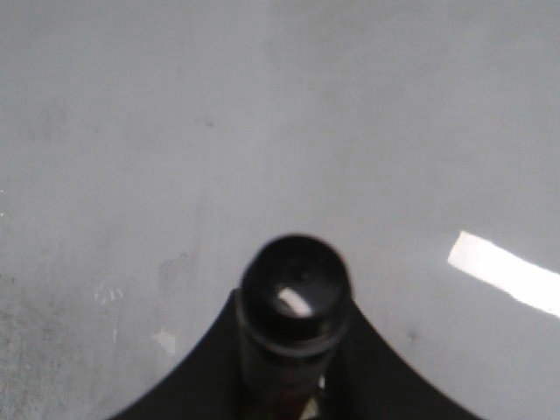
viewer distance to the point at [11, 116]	12.4 inches.
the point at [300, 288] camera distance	2.5 inches.
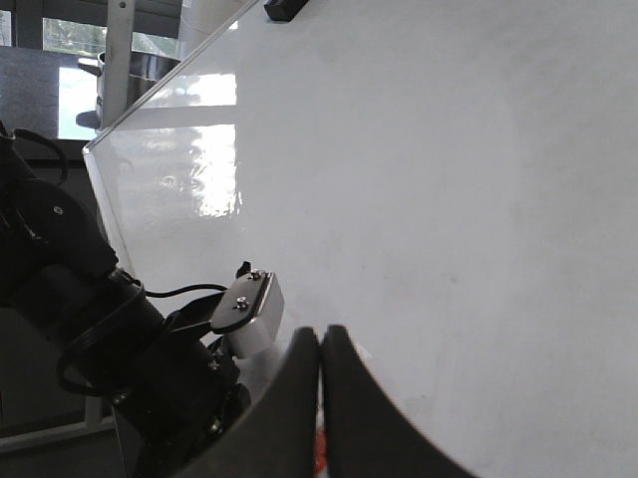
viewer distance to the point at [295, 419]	3.0 inches.
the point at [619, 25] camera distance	15.7 inches.
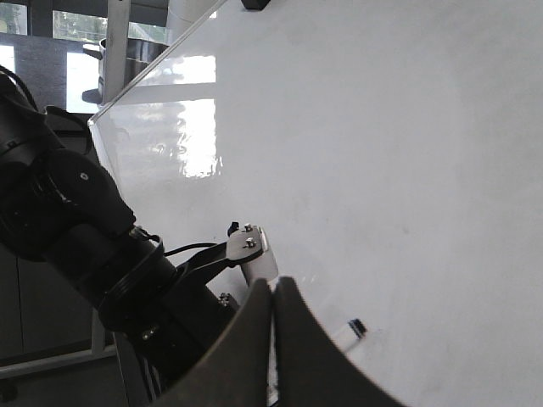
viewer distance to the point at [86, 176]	10.7 inches.
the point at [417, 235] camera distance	13.8 inches.
